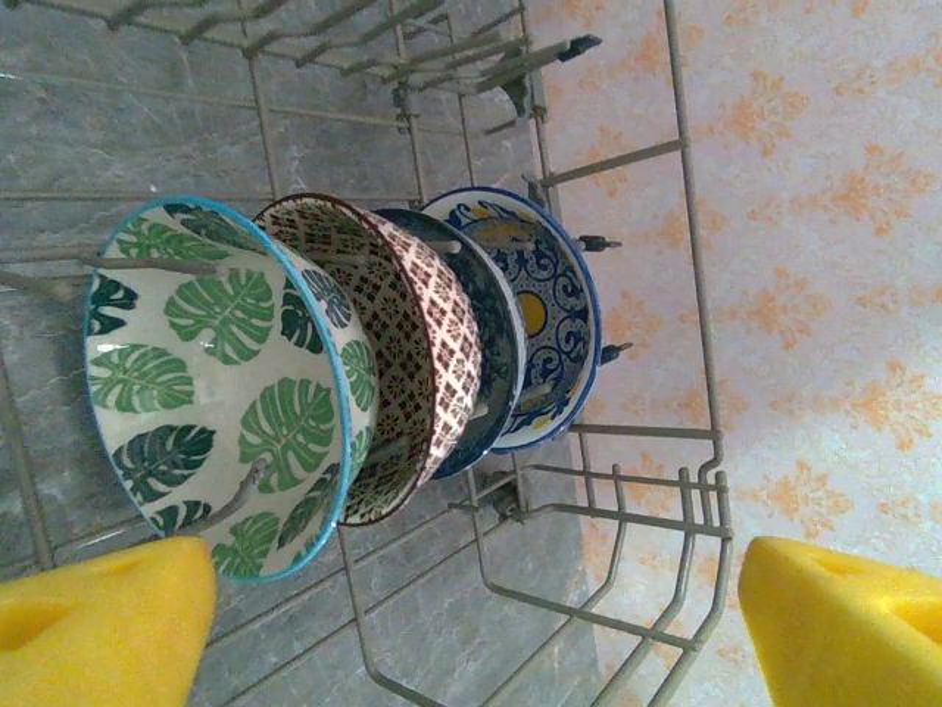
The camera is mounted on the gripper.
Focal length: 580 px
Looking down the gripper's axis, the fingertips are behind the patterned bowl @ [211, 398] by 13 cm.
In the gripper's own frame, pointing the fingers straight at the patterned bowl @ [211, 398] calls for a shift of 11 cm left and 5 cm down.
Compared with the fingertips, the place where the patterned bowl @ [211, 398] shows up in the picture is higher.
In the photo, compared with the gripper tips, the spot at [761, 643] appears lower.
